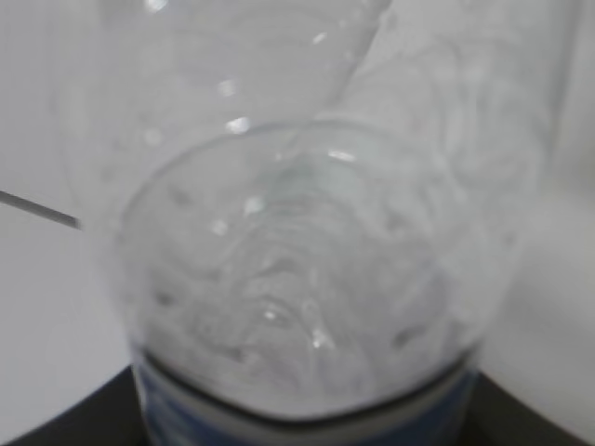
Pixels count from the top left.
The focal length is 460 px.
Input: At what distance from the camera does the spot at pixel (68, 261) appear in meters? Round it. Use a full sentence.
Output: The estimated depth of the spot at pixel (68, 261) from the camera is 0.37 m.
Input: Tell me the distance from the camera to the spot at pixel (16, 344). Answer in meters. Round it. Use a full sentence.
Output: From the viewpoint of this photo, the spot at pixel (16, 344) is 0.37 m away.
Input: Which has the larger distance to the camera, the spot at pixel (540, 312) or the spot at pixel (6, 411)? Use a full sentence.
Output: Of the two, the spot at pixel (540, 312) and the spot at pixel (6, 411), the farther is the spot at pixel (6, 411).
